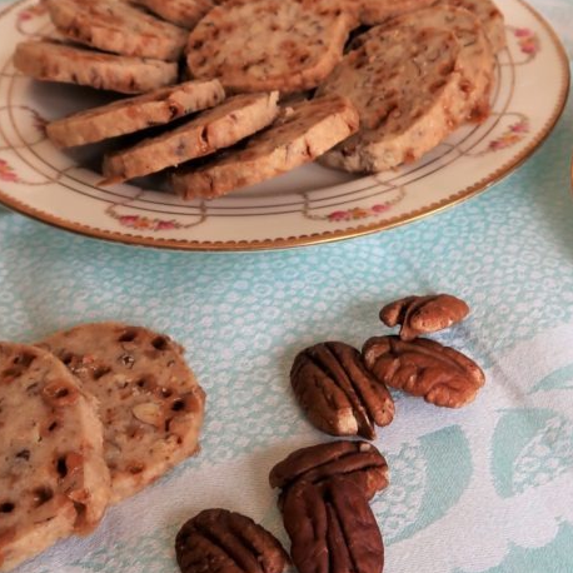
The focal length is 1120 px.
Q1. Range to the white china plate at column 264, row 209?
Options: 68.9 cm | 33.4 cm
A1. 33.4 cm

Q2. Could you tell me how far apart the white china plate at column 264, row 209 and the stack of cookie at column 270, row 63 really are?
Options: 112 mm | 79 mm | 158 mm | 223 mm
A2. 79 mm

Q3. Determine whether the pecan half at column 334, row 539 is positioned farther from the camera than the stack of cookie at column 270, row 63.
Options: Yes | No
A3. No

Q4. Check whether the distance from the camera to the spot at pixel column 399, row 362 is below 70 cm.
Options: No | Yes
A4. Yes

